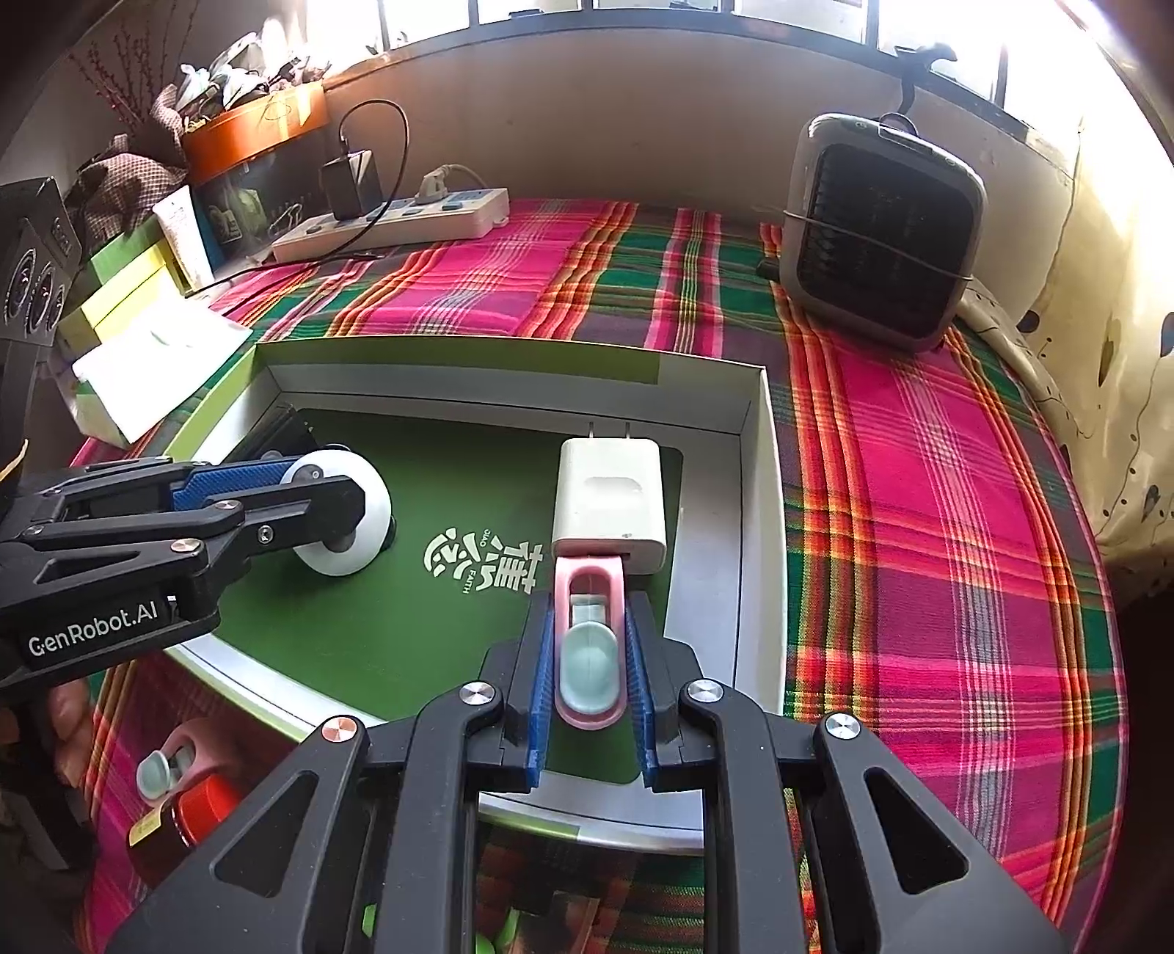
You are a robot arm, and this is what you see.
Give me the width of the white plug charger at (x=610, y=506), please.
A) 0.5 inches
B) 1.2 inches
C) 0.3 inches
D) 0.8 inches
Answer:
B) 1.2 inches
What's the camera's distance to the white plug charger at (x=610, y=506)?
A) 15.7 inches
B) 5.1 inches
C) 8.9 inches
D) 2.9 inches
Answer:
B) 5.1 inches
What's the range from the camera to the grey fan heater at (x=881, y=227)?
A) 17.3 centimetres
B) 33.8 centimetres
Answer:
A) 17.3 centimetres
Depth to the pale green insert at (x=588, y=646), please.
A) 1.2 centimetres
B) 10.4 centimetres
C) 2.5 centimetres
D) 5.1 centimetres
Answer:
B) 10.4 centimetres
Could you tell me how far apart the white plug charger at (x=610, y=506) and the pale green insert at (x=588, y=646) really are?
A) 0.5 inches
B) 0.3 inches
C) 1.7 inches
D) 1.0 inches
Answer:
C) 1.7 inches
